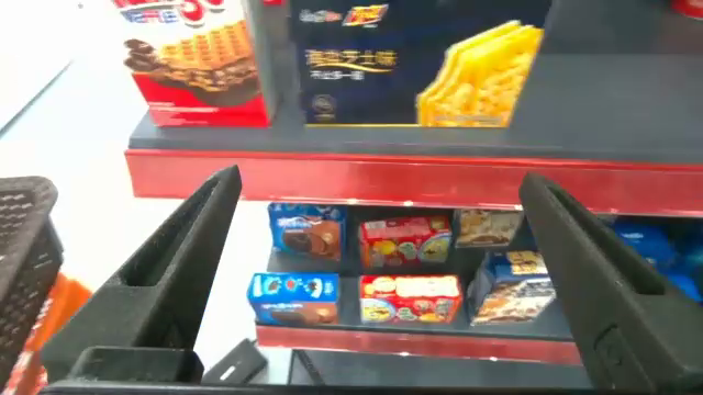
I'd like to know which is nearer the camera: the spot at pixel (365, 81) or the spot at pixel (171, 250).
The spot at pixel (171, 250)

Is the spot at pixel (468, 258) nearer than 41 centimetres to the camera or not?
No

Quick one: depth of the spot at pixel (467, 272), in centimeters? A rough figure will do.
About 59 centimetres

Checking: how far is the spot at pixel (385, 329) from my camera right now, in centimeters? A rough figure will do.
About 54 centimetres

the depth at the spot at pixel (564, 146), in centimeters? A rough figure will do.
About 24 centimetres

How much distance lies between the spot at pixel (365, 81) and the spot at pixel (385, 329), point to point, in centimeters? A rough figure will do.
About 41 centimetres

